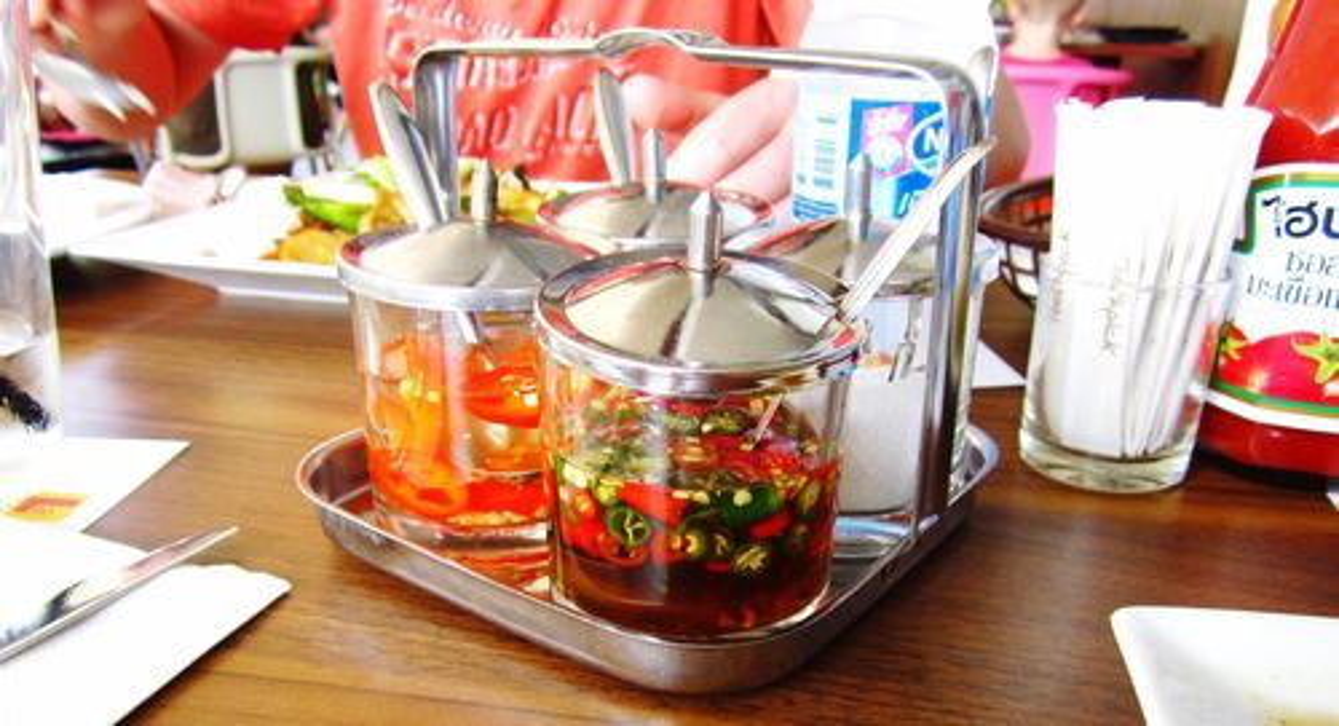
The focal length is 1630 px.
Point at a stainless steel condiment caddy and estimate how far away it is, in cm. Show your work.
Position in the image: (598, 638)
Edges: (330, 537), (877, 601)
Size in the image = sqrt((877 - 330)^2 + (601 - 537)^2) = 551 px
Physical size ≈ 13.3 cm
Distance = focal length * physical size / size in the image = 1630 * 13.3 / 551 = 39.3 cm
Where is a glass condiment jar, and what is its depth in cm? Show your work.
Position in the image: (692, 432)
Edges: (692, 636), (702, 196)
Size in the image = sqrt((702 - 692)^2 + (636 - 196)^2) = 440 px
Physical size ≈ 10.0 cm
Distance = focal length * physical size / size in the image = 1630 * 10.0 / 440 = 37.0 cm
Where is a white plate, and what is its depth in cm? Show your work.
Position in the image: (223, 250)
Edges: (73, 245), (333, 266)
Size in the image = sqrt((333 - 73)^2 + (266 - 245)^2) = 261 px
Physical size ≈ 11.1 cm
Distance = focal length * physical size / size in the image = 1630 * 11.1 / 261 = 69.3 cm
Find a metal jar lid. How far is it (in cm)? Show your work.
Position in the image: (697, 317)
Edges: (536, 309), (863, 328)
Size in the image = sqrt((863 - 536)^2 + (328 - 309)^2) = 328 px
Physical size ≈ 7.3 cm
Distance = focal length * physical size / size in the image = 1630 * 7.3 / 328 = 36.3 cm
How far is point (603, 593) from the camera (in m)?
0.380
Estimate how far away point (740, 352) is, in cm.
35.5
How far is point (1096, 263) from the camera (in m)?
0.475
